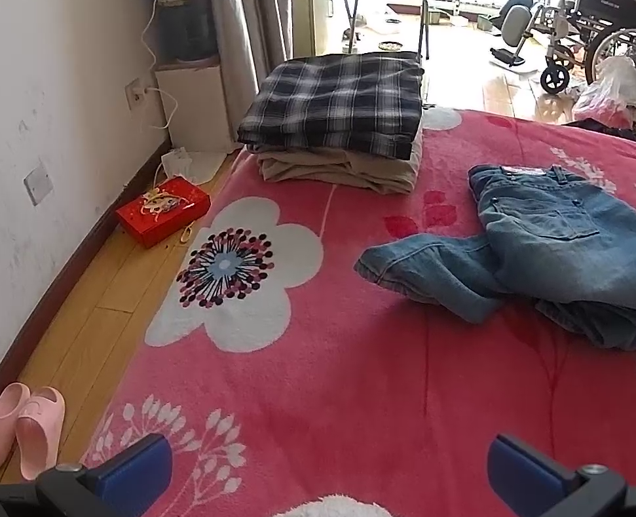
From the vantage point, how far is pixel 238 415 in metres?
0.454

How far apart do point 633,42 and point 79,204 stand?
226.8cm

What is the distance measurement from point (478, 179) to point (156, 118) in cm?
137.1

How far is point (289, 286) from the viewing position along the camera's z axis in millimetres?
574

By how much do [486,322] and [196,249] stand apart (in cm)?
38.6

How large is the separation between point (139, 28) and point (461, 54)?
1705mm

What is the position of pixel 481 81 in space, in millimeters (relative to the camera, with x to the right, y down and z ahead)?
(788, -887, 2206)

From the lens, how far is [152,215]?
1458 mm

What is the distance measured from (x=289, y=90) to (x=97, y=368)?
2.696 ft

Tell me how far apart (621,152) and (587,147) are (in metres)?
0.077

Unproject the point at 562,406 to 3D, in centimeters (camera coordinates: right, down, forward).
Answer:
(24.8, 14.3, 43.4)

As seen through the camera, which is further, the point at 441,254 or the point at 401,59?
the point at 401,59

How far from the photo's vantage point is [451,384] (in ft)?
1.522

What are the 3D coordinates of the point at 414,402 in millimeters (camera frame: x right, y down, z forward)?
(93, 137, 453)

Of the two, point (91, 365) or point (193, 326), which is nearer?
point (193, 326)

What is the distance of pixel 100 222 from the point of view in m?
1.451

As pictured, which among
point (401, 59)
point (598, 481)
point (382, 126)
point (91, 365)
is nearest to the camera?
point (598, 481)

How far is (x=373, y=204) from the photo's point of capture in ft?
2.236

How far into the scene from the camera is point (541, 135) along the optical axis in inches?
32.42

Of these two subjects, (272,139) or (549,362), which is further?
(272,139)

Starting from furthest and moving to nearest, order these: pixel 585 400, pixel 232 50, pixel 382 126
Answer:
pixel 232 50, pixel 382 126, pixel 585 400

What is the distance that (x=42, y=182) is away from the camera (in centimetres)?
118.4

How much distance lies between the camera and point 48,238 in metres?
1.232
